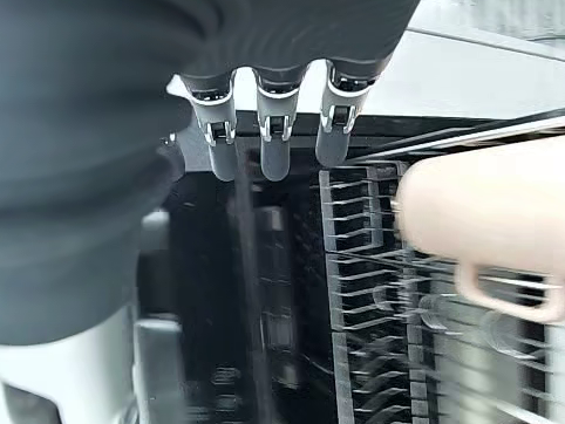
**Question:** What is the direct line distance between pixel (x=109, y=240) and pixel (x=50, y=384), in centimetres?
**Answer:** 3.5 cm

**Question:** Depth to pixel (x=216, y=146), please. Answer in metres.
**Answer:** 0.166 m

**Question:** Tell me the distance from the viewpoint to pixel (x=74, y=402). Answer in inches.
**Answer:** 2.9 in

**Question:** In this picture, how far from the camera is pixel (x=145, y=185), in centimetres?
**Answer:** 6.5 cm

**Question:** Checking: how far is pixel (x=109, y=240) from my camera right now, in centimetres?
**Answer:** 6.3 cm

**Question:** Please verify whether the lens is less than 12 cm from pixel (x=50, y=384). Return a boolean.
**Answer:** true

